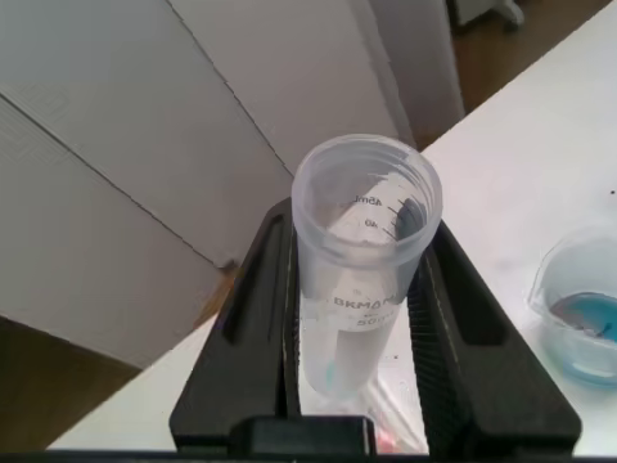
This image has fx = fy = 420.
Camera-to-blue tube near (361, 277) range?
roughly 9.8 centimetres
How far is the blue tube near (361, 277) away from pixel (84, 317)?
roughly 122.5 centimetres
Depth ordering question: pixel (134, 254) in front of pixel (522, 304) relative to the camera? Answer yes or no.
no
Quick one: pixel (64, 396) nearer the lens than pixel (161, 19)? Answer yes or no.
no
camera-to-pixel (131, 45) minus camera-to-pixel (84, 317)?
roughly -21.1 centimetres
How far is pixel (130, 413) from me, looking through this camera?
roughly 47.1 centimetres
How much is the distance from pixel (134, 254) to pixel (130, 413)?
roughly 78.7 centimetres
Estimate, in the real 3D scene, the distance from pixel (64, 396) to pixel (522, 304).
roughly 178.9 centimetres
